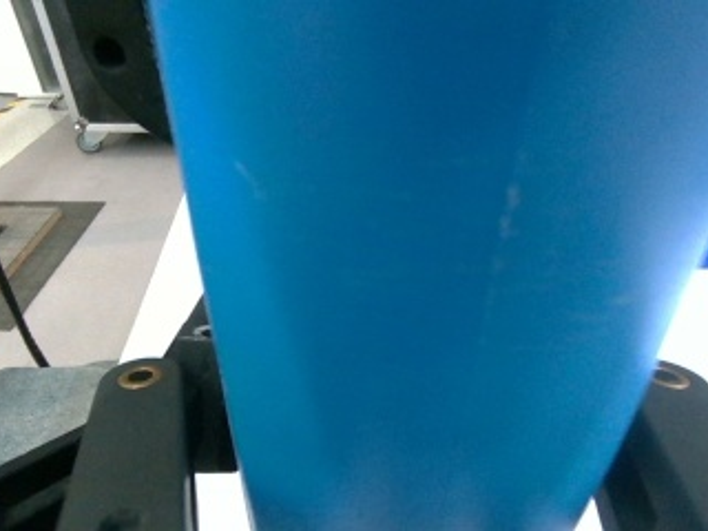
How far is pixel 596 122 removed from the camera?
36mm

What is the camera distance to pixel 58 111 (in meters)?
2.353

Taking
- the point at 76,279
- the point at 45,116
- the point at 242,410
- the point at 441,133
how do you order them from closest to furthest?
1. the point at 441,133
2. the point at 242,410
3. the point at 76,279
4. the point at 45,116

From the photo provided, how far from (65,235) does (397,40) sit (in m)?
1.749

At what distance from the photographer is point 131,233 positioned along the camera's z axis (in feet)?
4.998

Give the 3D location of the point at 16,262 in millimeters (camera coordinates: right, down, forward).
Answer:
(-1013, -10, 1380)

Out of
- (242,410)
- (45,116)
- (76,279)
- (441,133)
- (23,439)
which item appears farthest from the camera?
(45,116)

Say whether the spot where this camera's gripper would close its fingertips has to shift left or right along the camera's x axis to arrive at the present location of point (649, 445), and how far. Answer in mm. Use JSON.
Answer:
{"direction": "right", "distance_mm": 36}

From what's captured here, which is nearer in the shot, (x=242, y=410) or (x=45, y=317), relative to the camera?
(x=242, y=410)

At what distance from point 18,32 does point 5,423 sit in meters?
2.755

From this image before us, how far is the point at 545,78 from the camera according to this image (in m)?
0.034

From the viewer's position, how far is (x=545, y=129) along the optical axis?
0.036 m

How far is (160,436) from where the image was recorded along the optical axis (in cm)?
6.1

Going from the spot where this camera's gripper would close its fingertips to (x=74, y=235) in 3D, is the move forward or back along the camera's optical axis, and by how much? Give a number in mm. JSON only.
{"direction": "forward", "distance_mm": 1393}

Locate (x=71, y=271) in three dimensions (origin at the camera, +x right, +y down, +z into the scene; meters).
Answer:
(-0.831, 0.017, 1.366)

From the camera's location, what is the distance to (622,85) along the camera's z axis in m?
0.035

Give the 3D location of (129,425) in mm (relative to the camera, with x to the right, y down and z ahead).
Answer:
(-30, 21, 62)

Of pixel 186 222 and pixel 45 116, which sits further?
pixel 45 116

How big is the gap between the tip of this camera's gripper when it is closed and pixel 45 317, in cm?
137.1

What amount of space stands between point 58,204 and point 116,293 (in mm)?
601

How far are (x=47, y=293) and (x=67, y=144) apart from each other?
106.0 cm

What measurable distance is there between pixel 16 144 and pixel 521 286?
8.376ft

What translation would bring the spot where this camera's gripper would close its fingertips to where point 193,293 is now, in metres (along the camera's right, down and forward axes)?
(-0.097, 0.010, 0.165)

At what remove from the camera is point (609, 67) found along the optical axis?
0.112 feet

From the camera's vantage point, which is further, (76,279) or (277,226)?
(76,279)

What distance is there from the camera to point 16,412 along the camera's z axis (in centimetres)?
29.5

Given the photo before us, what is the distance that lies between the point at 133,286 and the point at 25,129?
1418mm
